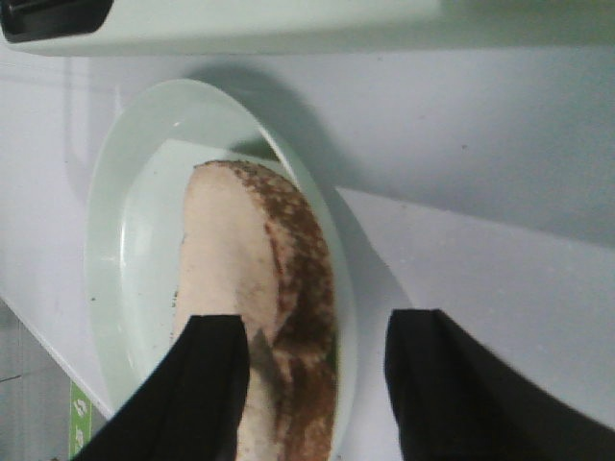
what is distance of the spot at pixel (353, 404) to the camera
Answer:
16.0cm
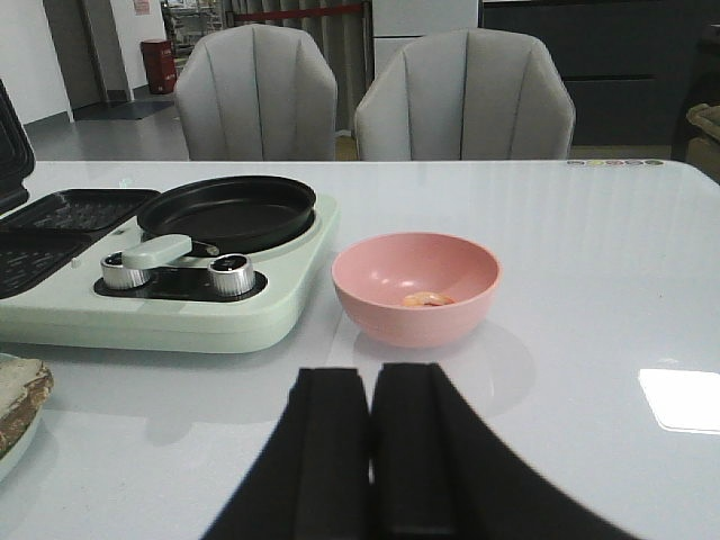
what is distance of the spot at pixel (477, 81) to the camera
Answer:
128.3cm
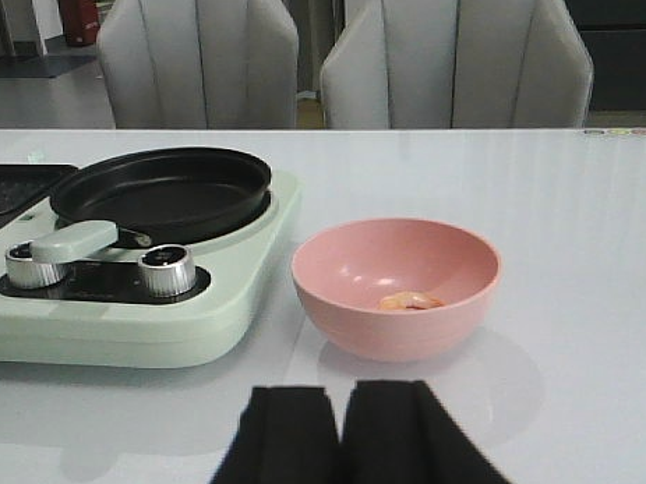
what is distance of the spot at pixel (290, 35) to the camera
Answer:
167.3cm
